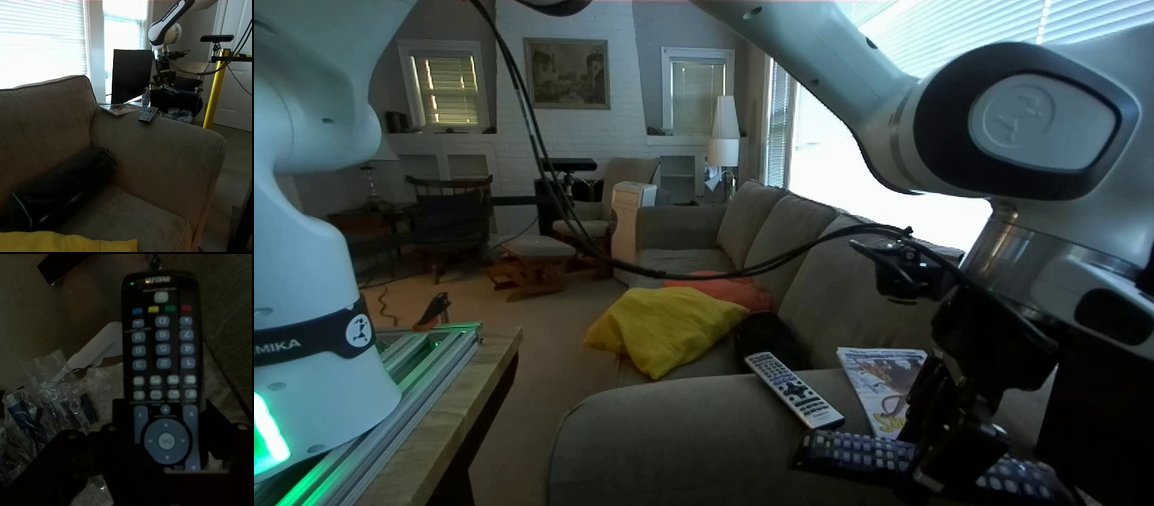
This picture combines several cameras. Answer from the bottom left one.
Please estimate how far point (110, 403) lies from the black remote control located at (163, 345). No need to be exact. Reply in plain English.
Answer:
My estimate is 27 cm.
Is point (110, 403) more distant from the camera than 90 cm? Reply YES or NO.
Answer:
NO
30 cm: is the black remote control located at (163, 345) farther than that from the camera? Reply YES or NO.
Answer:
NO
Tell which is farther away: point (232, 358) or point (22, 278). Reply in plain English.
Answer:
Point (22, 278) is deeper.
